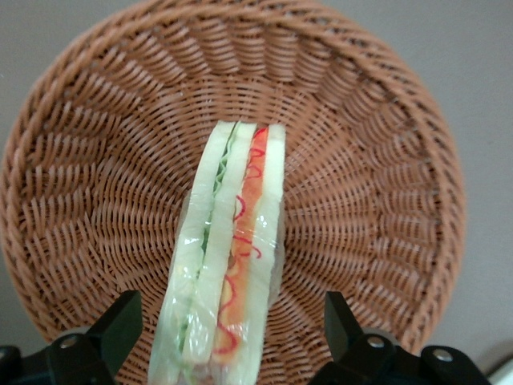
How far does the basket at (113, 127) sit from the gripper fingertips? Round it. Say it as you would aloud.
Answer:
Fifteen centimetres
